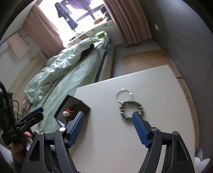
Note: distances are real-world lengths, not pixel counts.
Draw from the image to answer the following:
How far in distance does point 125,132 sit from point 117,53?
1503 millimetres

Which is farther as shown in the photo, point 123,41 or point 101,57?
point 123,41

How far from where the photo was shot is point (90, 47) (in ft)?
2.431

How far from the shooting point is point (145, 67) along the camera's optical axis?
2.954 ft

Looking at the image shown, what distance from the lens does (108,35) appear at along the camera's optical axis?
3.941 feet

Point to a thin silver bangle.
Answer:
(123, 94)

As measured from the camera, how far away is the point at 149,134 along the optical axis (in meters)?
0.066

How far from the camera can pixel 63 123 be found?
301 millimetres

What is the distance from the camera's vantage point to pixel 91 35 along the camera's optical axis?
1397 millimetres

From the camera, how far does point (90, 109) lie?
286 millimetres

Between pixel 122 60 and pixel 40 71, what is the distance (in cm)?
149.2

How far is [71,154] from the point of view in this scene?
194 mm

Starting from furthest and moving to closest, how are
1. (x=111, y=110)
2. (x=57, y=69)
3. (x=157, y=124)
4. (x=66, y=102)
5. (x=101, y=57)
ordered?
(x=101, y=57)
(x=57, y=69)
(x=66, y=102)
(x=111, y=110)
(x=157, y=124)

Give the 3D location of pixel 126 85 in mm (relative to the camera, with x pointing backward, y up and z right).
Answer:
(-279, 23, 66)

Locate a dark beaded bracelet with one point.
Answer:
(131, 109)

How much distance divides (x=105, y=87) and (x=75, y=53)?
624 millimetres

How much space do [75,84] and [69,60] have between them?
394mm

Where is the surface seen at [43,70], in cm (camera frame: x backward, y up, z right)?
(-113.9, 40.1, -118.8)

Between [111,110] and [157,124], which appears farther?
[111,110]
